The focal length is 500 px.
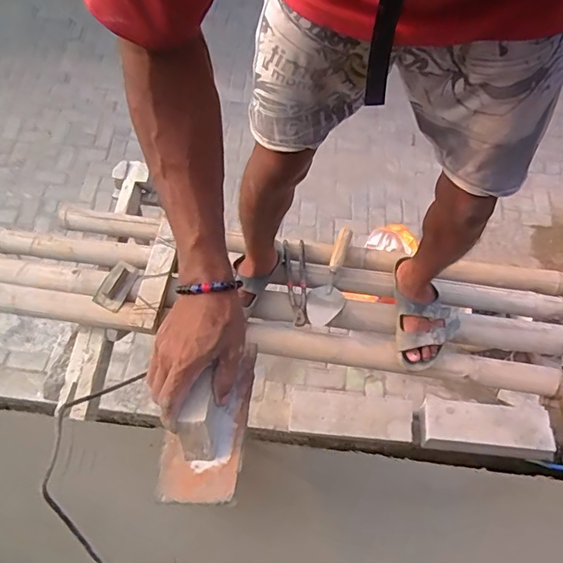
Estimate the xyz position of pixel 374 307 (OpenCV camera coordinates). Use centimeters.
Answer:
(21.2, 5.9, 112.8)

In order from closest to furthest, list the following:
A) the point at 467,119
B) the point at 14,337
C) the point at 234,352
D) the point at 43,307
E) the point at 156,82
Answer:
the point at 156,82
the point at 234,352
the point at 467,119
the point at 43,307
the point at 14,337

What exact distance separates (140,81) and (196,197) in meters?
0.106

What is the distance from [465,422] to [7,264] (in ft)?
6.451

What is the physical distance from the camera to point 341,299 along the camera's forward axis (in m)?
1.139

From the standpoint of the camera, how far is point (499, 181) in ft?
2.181

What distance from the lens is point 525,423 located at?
2.202m

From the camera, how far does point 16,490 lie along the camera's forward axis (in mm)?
529

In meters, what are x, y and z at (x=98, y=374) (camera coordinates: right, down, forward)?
(-0.416, 0.212, 1.129)

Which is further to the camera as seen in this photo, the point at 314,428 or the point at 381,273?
the point at 314,428

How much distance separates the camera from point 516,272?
1.172 meters

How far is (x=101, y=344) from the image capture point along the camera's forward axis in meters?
1.137

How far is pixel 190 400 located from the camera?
0.462 meters

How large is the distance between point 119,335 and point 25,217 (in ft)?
5.730

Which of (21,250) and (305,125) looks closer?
(305,125)

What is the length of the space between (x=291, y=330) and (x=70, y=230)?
1.989ft

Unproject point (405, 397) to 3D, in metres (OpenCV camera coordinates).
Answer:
(0.599, 0.559, 2.393)

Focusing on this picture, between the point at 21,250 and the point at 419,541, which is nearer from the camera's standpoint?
the point at 419,541

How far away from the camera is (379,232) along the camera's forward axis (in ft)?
8.153

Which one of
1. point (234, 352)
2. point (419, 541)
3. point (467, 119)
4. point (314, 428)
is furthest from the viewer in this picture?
point (314, 428)

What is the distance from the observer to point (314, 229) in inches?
111.20

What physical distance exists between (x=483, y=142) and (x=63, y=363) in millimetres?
975

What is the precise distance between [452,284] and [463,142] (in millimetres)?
569
